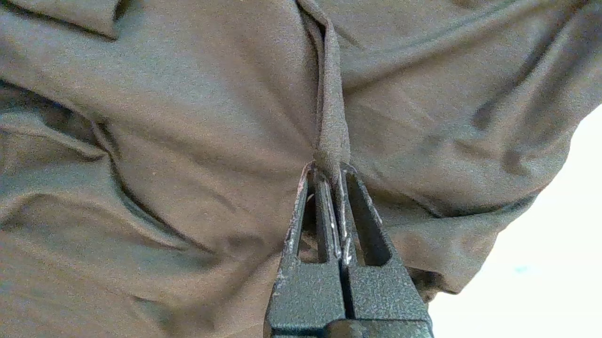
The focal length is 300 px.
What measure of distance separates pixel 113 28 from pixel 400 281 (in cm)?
15.1

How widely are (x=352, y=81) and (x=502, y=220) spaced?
0.320 feet

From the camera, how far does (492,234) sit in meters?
0.144

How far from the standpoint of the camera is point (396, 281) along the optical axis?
76 millimetres

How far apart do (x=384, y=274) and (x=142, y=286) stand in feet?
0.428

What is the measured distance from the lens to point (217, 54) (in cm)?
13.5

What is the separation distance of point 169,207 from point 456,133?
5.70 inches

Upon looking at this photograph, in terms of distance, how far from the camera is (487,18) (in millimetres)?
132

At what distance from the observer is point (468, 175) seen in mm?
142

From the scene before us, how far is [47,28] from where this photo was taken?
0.433 ft

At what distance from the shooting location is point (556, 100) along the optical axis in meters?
0.136

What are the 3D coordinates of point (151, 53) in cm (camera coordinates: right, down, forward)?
(-6.7, -5.2, 13.4)

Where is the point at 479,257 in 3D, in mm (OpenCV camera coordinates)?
(87, 43, 148)

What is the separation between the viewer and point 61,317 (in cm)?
16.3

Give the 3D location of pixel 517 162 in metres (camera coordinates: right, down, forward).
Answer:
(0.102, -0.004, 0.142)

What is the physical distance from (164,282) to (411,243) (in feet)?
0.405

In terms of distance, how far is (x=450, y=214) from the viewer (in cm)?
15.2

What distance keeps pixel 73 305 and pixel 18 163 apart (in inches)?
3.13
